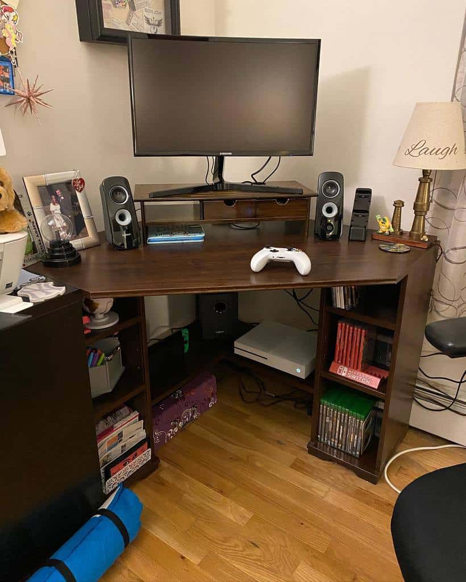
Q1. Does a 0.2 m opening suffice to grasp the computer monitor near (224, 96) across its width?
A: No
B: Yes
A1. A

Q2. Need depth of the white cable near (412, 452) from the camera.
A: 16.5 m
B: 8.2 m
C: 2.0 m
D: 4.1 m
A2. C

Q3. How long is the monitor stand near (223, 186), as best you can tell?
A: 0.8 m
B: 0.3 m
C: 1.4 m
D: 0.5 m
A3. D

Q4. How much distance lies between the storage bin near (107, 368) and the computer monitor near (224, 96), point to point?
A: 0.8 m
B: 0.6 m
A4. A

